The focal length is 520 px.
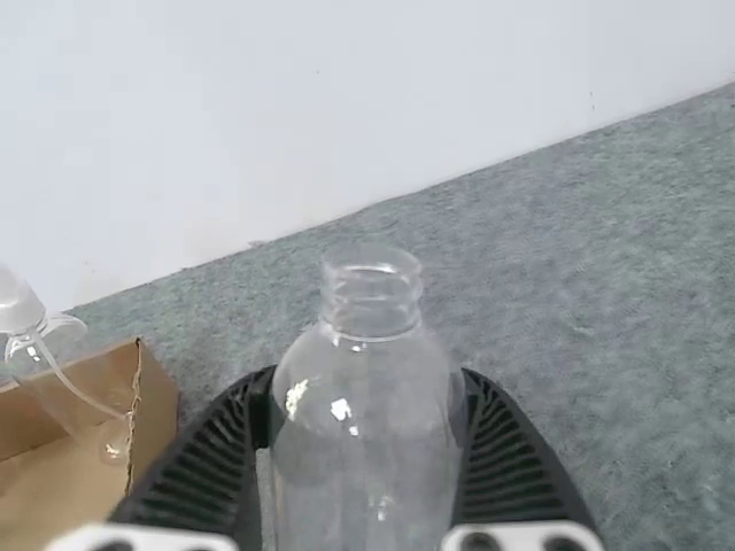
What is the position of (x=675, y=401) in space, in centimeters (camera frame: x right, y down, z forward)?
(14.8, 6.2, 25.9)

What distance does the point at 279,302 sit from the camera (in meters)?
0.396

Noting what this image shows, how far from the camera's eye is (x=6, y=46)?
347 mm

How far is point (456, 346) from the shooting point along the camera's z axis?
0.320 m

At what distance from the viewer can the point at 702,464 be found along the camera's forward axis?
0.233 m

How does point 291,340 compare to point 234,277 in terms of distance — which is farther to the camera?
point 234,277

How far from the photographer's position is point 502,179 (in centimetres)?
45.2

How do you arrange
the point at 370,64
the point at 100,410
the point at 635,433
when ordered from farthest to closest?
the point at 370,64
the point at 100,410
the point at 635,433

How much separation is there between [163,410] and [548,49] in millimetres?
395

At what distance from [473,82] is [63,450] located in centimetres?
40.3

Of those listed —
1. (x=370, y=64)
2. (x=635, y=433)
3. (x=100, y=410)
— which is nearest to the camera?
(x=635, y=433)

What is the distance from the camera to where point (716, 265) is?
32.0cm

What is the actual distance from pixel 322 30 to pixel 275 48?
0.037 m

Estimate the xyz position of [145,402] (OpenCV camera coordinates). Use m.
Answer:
(-0.131, 0.071, 0.292)

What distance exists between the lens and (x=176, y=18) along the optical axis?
1.180 feet

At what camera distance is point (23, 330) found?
0.842 ft

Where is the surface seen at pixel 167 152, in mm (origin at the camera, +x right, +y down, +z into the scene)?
(-167, -98, 409)

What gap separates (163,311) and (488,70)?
1.090 ft

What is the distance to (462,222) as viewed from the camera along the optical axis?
0.419m

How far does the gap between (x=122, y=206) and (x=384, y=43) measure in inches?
9.75

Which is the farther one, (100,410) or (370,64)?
(370,64)

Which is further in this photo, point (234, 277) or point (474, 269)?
point (234, 277)

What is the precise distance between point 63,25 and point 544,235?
364mm
